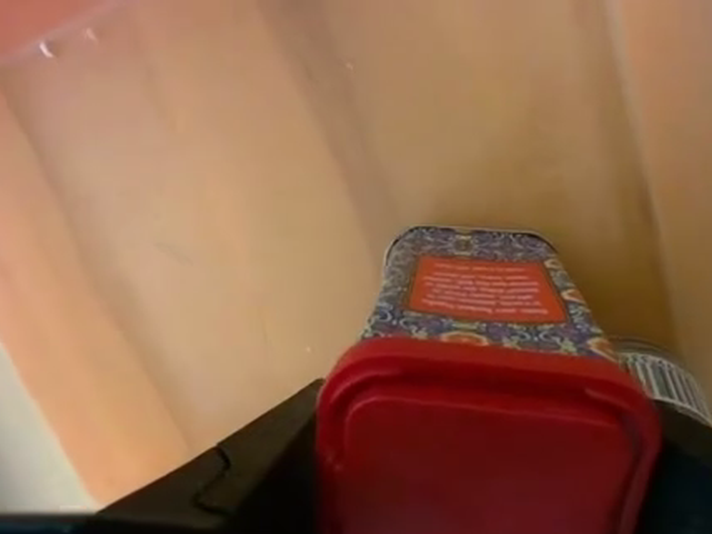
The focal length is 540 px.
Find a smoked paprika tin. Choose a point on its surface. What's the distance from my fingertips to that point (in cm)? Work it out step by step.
Where the fingertips would meet: at (460, 398), depth: about 11.0 cm
Smoked paprika tin: at (489, 435), depth: about 6.8 cm
Forward = object depth - fingertip depth = 6.8 - 11.0 = -4.2 cm
Right of the fingertips: about 0.0 cm
Down from the fingertips: about -0.3 cm
Distance = sqrt(forward^2 + right^2 + down^2) = sqrt((-4.2)^2 + 0.0^2 + (-0.3)^2) = 4.2 cm
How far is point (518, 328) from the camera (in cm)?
8.1
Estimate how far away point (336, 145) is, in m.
0.147
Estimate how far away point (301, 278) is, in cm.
16.4
